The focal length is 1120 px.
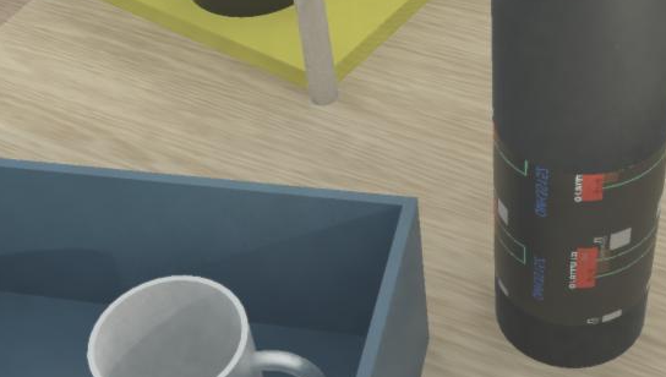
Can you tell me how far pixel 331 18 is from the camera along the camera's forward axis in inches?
33.81

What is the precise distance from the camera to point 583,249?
0.558 metres

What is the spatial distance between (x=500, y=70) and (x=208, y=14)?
0.414 metres

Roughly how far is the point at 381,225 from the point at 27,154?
0.340 m

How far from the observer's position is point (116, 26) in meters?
0.914

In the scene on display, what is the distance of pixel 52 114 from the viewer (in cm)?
84.4

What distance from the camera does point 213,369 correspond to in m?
0.632

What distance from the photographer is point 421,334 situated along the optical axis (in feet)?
2.056

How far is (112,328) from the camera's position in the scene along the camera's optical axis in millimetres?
573

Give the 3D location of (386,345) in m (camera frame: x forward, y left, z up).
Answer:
(0.526, -0.025, -0.075)

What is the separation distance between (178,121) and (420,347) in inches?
11.38

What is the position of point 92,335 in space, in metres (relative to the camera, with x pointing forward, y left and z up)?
(0.558, 0.120, -0.074)

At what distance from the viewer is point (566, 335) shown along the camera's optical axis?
61.0cm

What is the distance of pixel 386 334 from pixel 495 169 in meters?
0.109
